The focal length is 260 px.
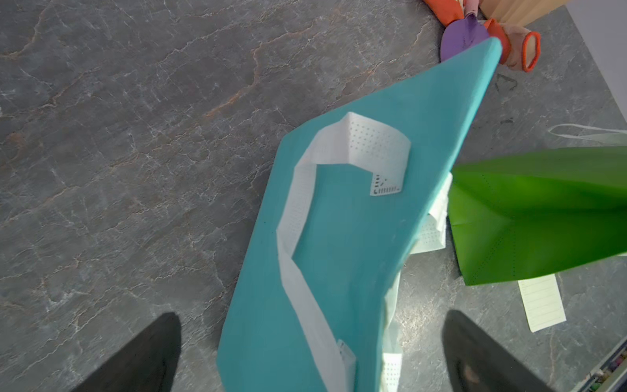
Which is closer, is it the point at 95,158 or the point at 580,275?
the point at 95,158

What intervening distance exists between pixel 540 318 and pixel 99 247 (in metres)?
0.57

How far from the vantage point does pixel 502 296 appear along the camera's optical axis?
0.39 meters

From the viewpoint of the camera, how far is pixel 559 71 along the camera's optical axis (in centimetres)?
47.9

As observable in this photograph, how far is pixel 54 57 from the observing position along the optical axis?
0.903 feet

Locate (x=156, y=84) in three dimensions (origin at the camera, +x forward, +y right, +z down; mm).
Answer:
(300, -186, -124)

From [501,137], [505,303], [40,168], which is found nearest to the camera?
[40,168]

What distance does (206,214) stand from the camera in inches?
11.82

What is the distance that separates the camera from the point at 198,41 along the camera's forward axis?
1.043 ft

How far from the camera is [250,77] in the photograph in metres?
0.33

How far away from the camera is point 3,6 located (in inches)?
10.50

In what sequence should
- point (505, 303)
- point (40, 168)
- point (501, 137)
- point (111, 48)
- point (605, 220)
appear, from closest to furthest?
point (605, 220) < point (40, 168) < point (111, 48) < point (505, 303) < point (501, 137)

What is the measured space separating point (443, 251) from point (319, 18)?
1.145 ft

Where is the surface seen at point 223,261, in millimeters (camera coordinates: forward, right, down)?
(300, -101, 68)

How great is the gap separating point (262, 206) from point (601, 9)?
722 millimetres

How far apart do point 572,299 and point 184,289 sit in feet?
1.78

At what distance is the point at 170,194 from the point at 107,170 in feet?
0.22

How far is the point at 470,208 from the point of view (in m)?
0.35

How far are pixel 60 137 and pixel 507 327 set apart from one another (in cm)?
59.0

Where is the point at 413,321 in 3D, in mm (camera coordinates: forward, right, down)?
(349, 126, 146)

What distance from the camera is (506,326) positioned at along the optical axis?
383mm

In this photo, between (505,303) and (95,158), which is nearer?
(95,158)

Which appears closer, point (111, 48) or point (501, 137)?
point (111, 48)
